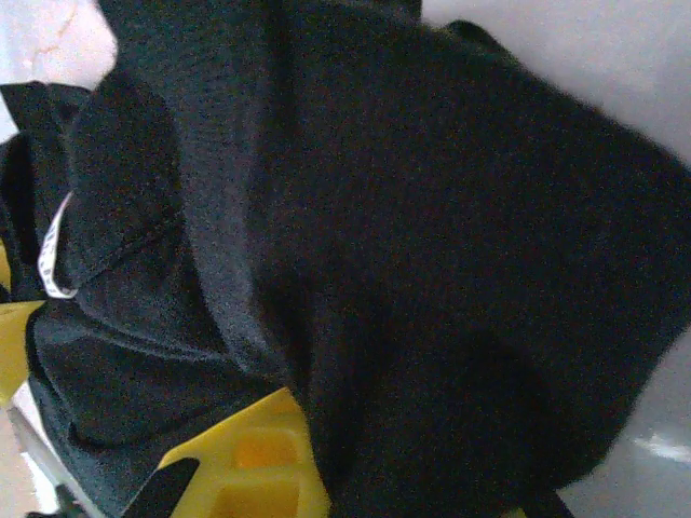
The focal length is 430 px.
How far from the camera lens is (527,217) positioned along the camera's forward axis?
6.7 cm

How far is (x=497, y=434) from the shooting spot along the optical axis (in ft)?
0.201

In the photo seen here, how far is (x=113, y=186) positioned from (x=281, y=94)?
3.39 inches

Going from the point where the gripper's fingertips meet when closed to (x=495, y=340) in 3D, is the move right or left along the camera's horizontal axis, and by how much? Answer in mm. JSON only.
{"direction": "right", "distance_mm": 22}

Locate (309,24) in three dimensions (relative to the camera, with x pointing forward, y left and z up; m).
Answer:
(0.078, 0.006, 0.043)

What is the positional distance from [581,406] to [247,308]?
59mm

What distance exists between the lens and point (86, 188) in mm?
141

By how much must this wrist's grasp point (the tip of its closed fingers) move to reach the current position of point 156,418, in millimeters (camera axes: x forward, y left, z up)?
(50, 65, -21)

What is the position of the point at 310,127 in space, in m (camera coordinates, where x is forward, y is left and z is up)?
(0.077, 0.006, 0.024)

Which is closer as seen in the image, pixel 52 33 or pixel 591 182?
pixel 591 182

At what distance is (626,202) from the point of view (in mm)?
67

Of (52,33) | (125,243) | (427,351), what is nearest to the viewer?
(427,351)

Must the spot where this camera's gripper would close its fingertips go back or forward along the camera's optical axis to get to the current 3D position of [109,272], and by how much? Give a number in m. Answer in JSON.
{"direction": "forward", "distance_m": 0.038}

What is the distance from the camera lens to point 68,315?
0.538 ft

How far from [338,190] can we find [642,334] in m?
0.055

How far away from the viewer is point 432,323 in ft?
0.222

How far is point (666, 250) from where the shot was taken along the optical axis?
0.218 ft

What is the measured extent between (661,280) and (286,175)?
65 mm

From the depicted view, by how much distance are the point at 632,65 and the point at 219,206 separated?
76 millimetres

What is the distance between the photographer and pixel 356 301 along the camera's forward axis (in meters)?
0.072

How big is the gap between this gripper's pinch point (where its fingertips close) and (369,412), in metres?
0.030

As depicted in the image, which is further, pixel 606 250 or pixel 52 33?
pixel 52 33

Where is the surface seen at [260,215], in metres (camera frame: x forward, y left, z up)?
(0.079, 0.015, 0.008)

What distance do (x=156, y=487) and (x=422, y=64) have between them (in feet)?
0.250

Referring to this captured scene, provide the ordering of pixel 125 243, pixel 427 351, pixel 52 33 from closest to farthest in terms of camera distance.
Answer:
pixel 427 351, pixel 125 243, pixel 52 33

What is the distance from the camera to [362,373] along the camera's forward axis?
0.067 meters
